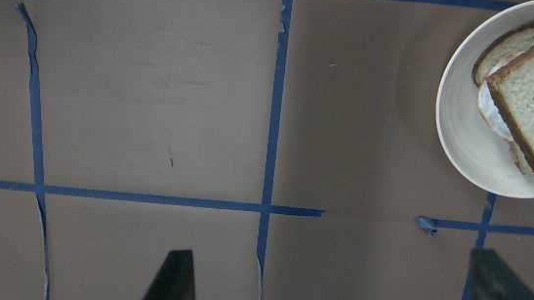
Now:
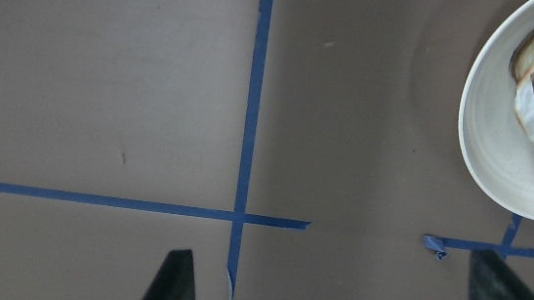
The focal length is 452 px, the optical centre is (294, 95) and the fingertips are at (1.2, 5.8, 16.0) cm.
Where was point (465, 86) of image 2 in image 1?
[438, 92]
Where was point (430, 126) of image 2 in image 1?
[415, 126]
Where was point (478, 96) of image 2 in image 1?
[450, 99]
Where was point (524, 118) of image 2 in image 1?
[486, 114]
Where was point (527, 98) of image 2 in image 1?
[487, 98]
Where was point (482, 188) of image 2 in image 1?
[462, 173]
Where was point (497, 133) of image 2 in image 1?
[468, 128]
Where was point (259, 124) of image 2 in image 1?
[280, 129]
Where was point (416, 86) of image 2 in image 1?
[402, 95]
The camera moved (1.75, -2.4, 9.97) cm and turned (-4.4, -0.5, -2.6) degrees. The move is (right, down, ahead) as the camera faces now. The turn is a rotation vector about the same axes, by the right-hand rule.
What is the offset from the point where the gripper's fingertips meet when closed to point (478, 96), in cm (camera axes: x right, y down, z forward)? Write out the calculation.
In image 1: (450, 99)
Lens distortion: small
With the camera's turn undone = (450, 99) rotated by (4.4, 0.5, 2.6) degrees = (455, 71)
Shift in y = 71 - 96 = -25 px
Pixels from centre = 71 - 95 = -24 px
Depth = (focal length * move down - pixels from centre * move ahead) / shift = (452 * (-2.4) - (-24) * 9.97) / (-25) = (-1084.8 - (-239.28)) / (-25) = -845.52 / (-25) = 33.8 cm
Right of the camera = (x - centre x) * depth / focal length = (478 - 294) * 33.8 / 452 = 13.8 cm
Down from the camera = (y - centre y) * depth / focal length = (96 - 95) * 33.8 / 452 = 0.1 cm
From the fingertips = (right, down, depth) - fingertips = (13.8, 0.1, 33.8) - (1.2, 5.8, 16.0) = (12.6, -5.7, 17.8) cm
Between the fingers? no
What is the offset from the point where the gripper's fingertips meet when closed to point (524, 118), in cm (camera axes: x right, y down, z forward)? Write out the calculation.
In image 1: (486, 114)
Lens distortion: small
With the camera's turn undone = (486, 114) rotated by (4.4, 0.5, 2.6) degrees = (490, 88)
Shift in x = 490 - 524 = -34 px
Pixels from centre = 490 - 294 = 196 px
Depth = (focal length * move right - pixels from centre * move ahead) / shift = (452 * 1.75 - 196 * 9.97) / (-34) = (791 - 1954.12) / (-34) = -1163.12 / (-34) = 34.2 cm
Right of the camera = (x - centre x) * depth / focal length = (524 - 294) * 34.2 / 452 = 17.4 cm
Down from the camera = (y - centre y) * depth / focal length = (118 - 95) * 34.2 / 452 = 1.7 cm
From the fingertips = (right, down, depth) - fingertips = (17.4, 1.7, 34.2) - (1.2, 5.8, 16.0) = (16.2, -4.1, 18.2) cm
Between the fingers? no
